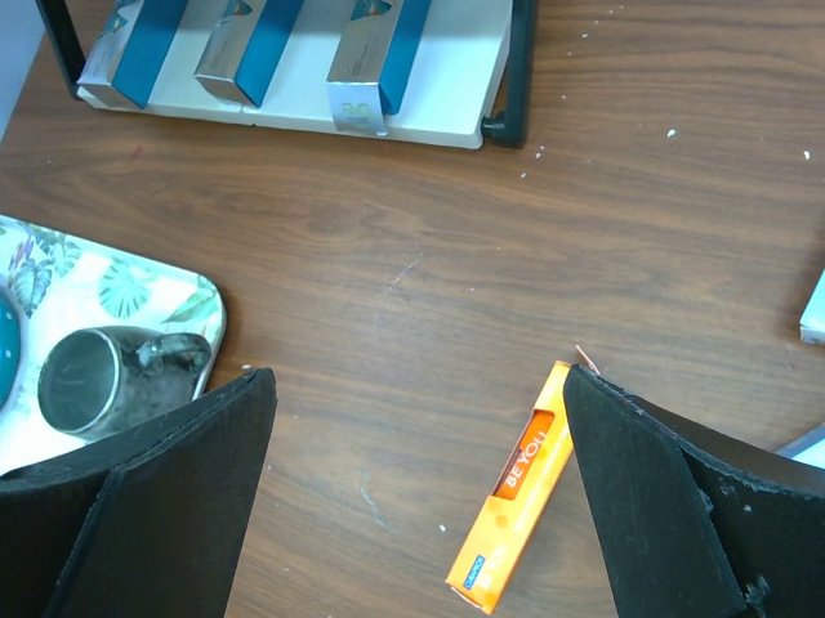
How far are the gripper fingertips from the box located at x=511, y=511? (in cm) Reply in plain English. Distance is 20.0 cm.
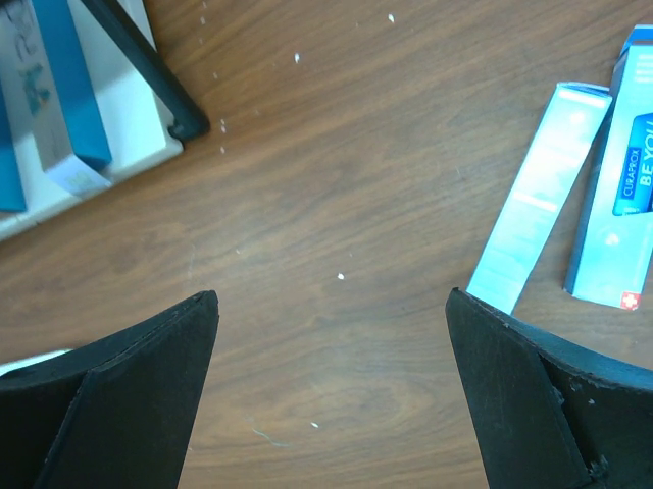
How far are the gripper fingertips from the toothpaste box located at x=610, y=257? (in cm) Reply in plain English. Distance is 20.0 cm.
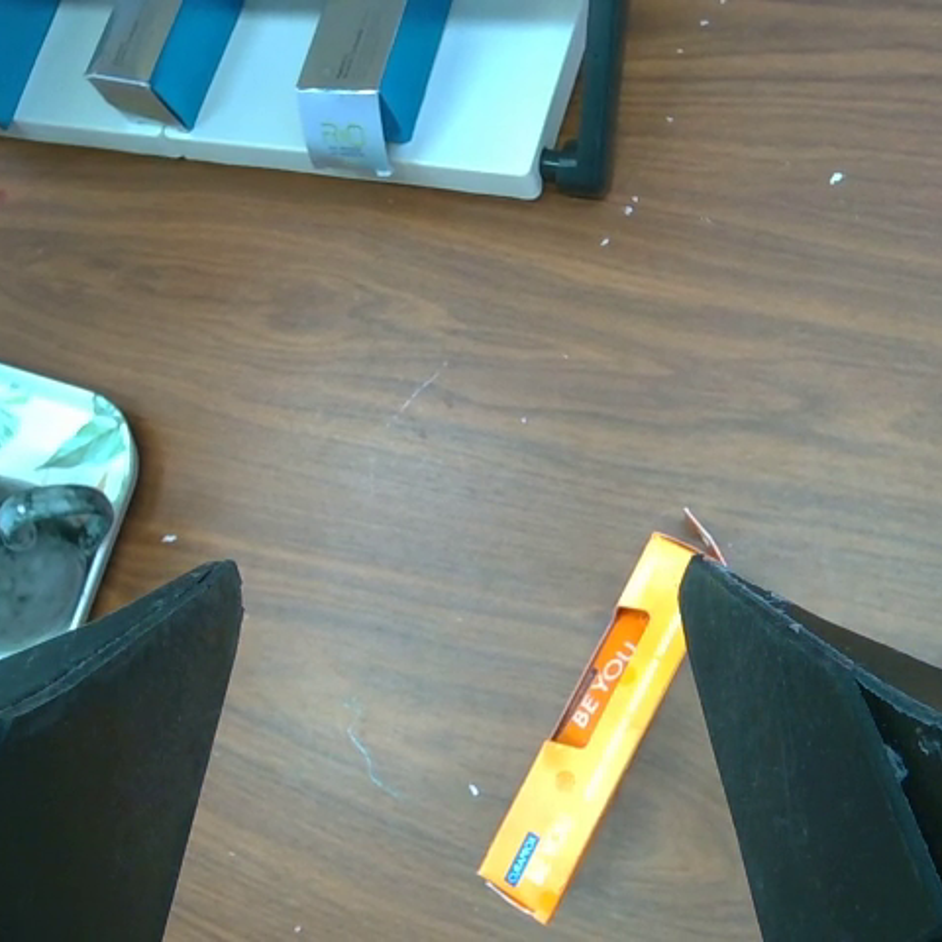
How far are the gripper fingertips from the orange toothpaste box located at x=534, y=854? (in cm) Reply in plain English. Distance is 20.5 cm.
